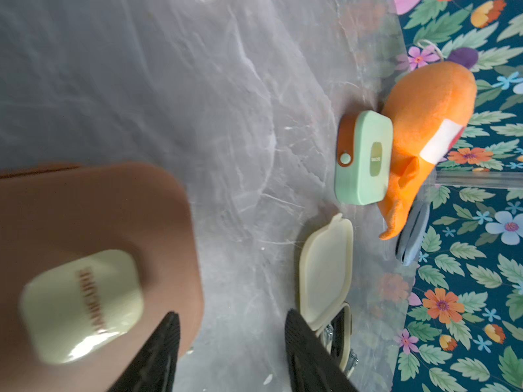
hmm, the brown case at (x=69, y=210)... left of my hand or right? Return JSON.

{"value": "left"}

